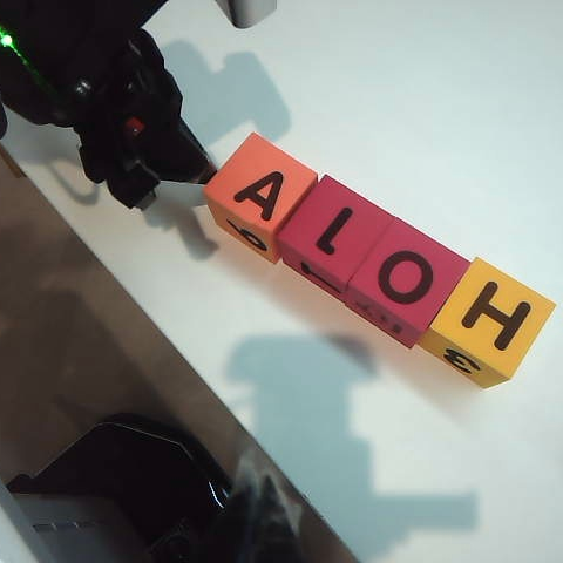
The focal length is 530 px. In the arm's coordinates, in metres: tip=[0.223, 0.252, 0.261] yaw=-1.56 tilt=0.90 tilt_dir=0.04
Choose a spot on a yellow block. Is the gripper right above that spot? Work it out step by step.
Yellow block: pixel (490, 319)
Going straight down, the gripper lands at: (306, 479)
Gap right in the picture ≈ 0.100 m
Gap up in the picture ≈ 0.084 m
Picture right, in the arm's axes = (cos(yaw), sin(yaw)) = (cos(-1.56), sin(-1.56)) = (0.011, -1.000)
Picture up, in the arm's axes = (-sin(yaw), cos(yaw)) = (1.000, 0.011)
Move = gap right × picture right + gap up × picture up = 0.100 × (0.011, -1.000) + 0.084 × (1.000, 0.011) = (0.085, -0.099) m
Goal = tip + move = (0.223, 0.252) + (0.085, -0.099) = (0.308, 0.153) m
Length of the move = √(0.085² + (-0.099)²) = 0.130 m
Lined up (within 0.02 m)? 0.130 ≥ 0.02, so no
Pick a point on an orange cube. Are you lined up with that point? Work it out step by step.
Orange cube: pixel (260, 184)
Going straight down, the gripper lands at: (306, 479)
Gap right in the picture ≈ -0.029 m
Gap up in the picture ≈ 0.163 m
Picture right, in the arm's axes = (cos(yaw), sin(yaw)) = (cos(-1.56), sin(-1.56)) = (0.011, -1.000)
Picture up, in the arm's axes = (-sin(yaw), cos(yaw)) = (1.000, 0.011)
Move = gap right × picture right + gap up × picture up = -0.029 × (0.011, -1.000) + 0.163 × (1.000, 0.011) = (0.163, 0.031) m
Goal = tip + move = (0.223, 0.252) + (0.163, 0.031) = (0.386, 0.283) m
Length of the move = √(0.163² + 0.031²) = 0.166 m
Lined up (within 0.02 m)? 0.166 ≥ 0.02, so no
